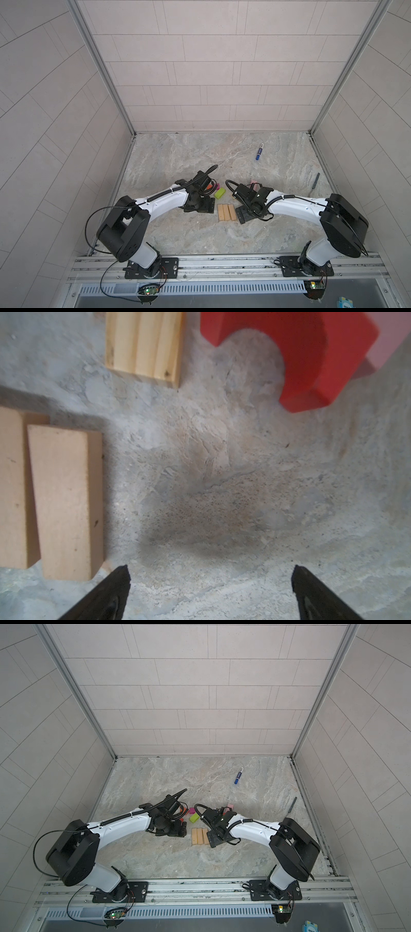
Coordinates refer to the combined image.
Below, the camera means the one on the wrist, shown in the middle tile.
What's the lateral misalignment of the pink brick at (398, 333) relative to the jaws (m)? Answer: Close to 0.085 metres to the right.
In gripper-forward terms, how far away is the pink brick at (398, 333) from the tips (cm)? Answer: Approx. 3.3 centimetres.
